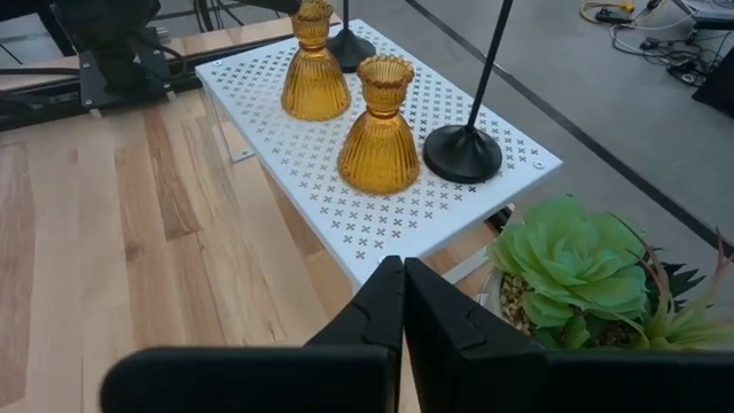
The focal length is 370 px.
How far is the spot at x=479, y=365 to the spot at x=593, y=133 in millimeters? ~2275mm
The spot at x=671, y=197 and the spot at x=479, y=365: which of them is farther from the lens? the spot at x=671, y=197
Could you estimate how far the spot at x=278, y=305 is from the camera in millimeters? ~380mm
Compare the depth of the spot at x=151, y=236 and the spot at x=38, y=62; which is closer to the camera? the spot at x=151, y=236
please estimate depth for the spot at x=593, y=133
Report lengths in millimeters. ~1951mm
